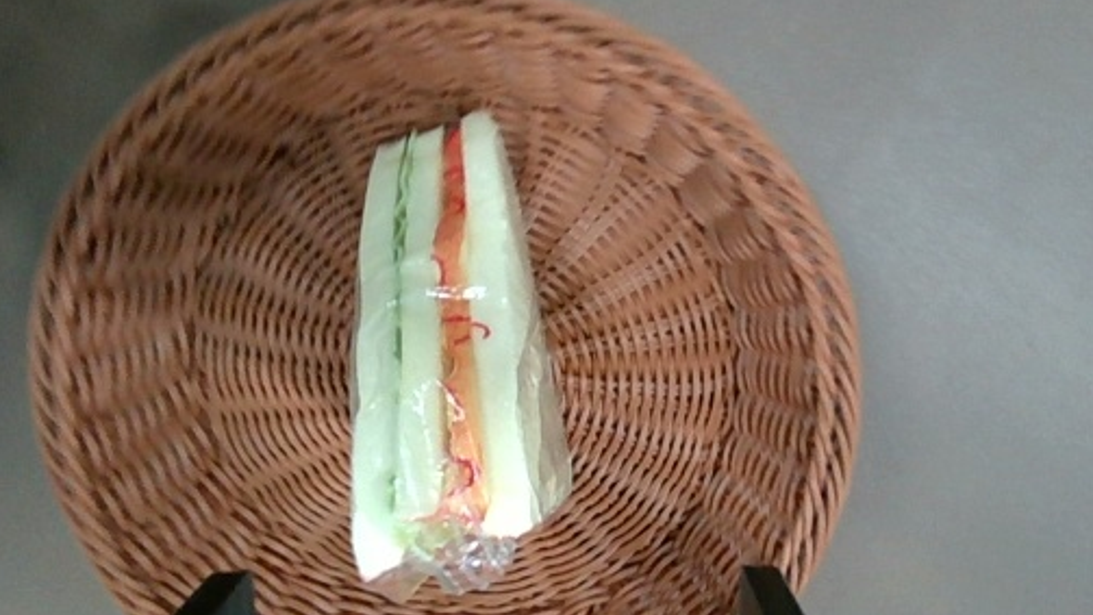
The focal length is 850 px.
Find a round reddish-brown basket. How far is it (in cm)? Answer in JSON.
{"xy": [196, 279], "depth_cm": 32.8}
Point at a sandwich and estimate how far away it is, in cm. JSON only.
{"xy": [448, 348], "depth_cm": 24.7}
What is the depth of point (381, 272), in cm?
26.6
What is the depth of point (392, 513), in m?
0.226
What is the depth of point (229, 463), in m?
0.344
